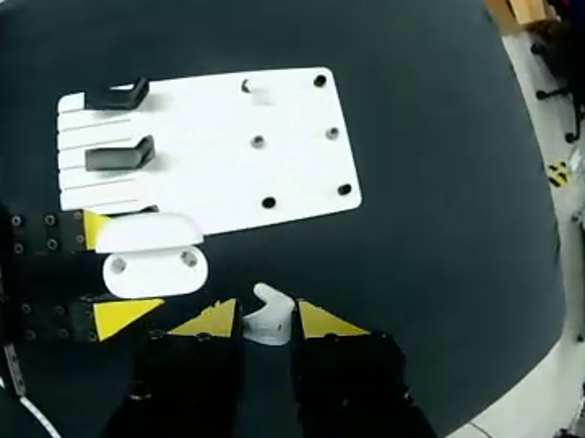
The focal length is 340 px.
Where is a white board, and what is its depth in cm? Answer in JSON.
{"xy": [213, 172], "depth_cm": 32.2}
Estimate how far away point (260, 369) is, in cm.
30.2
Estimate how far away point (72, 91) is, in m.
0.316
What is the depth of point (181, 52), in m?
0.348
